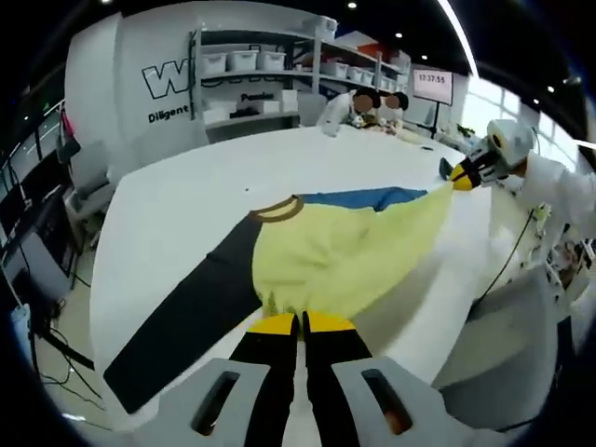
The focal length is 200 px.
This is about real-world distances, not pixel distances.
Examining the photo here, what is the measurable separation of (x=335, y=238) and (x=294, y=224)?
9.0cm

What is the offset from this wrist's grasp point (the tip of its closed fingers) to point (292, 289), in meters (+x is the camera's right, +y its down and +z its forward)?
(-0.012, 0.050, 0.166)

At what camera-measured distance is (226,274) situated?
30.6cm

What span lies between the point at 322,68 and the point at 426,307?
328.2 cm

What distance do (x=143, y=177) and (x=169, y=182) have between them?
0.711 ft

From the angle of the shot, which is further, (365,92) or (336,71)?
(336,71)

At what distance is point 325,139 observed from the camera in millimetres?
979

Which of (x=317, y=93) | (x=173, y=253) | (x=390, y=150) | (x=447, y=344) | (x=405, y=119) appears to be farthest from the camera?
(x=317, y=93)

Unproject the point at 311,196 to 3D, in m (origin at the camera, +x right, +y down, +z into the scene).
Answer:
(0.023, -0.070, 0.500)

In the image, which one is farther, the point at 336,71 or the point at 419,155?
the point at 336,71

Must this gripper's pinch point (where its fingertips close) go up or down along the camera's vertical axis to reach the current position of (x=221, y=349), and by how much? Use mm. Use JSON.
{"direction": "down", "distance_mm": 118}

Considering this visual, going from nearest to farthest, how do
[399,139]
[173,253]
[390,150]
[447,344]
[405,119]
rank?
[447,344], [173,253], [390,150], [399,139], [405,119]

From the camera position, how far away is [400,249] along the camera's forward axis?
0.169m

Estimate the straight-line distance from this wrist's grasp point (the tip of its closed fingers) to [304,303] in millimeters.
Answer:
5

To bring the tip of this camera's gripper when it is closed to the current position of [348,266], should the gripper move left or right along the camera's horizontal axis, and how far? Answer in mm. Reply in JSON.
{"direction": "right", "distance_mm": 38}

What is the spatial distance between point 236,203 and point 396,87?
14.706ft

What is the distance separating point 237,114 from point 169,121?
2.946 feet

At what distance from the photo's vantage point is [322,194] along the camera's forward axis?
51.4 cm

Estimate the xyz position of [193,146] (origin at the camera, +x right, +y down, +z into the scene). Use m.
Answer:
(-0.608, -0.427, 0.919)

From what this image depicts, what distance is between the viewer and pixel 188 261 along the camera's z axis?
0.320 meters

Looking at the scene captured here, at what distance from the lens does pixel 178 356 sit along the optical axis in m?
0.185

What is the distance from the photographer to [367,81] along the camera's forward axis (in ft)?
8.667

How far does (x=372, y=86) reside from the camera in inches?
108.87

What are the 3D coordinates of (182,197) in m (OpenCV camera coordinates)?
(-0.346, -0.074, 0.490)

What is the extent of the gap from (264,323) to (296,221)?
33.1 centimetres

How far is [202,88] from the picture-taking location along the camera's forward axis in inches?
71.09

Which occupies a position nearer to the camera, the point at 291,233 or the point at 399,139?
the point at 291,233
